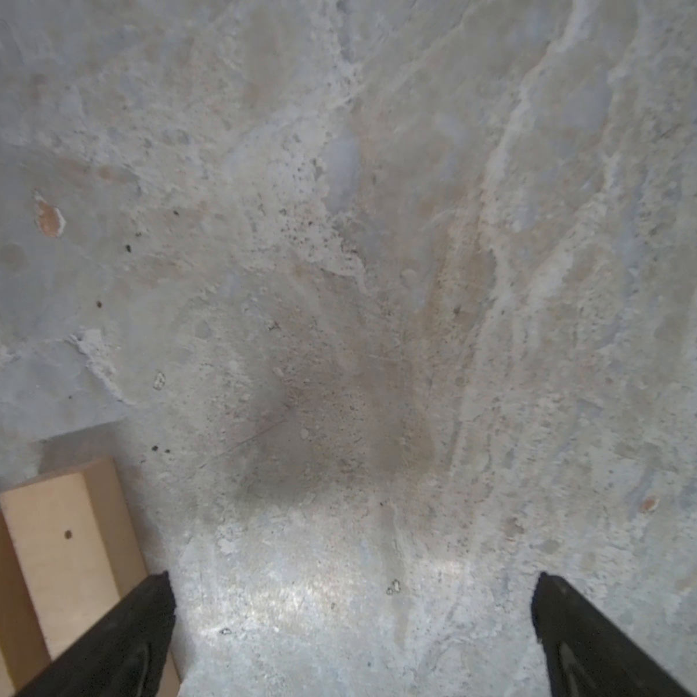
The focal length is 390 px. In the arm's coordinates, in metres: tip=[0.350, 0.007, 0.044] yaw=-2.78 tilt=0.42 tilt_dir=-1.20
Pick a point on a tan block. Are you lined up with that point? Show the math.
Tan block: pixel (66, 514)
Where the gripper would land: (347, 540)
Error right in the image: about -0.078 m
Error up in the image: about 0.014 m
Image right, in the arm's axes = (cos(yaw), sin(yaw)) = (cos(-2.78), sin(-2.78)) = (-0.935, -0.354)
Image up, in the arm's axes = (-sin(yaw), cos(yaw)) = (0.354, -0.935)
Move = error right * image right + error up * image up = -0.078 * (-0.935, -0.354) + 0.014 * (0.354, -0.935) = (0.078, 0.015) m
Target = tip + move = (0.350, 0.007) + (0.078, 0.015) = (0.428, 0.022) m
Distance to move = sqrt(0.078^2 + 0.015^2) = 0.079 m
Lined up (within 0.02 m)? 0.079 >= 0.02, so no
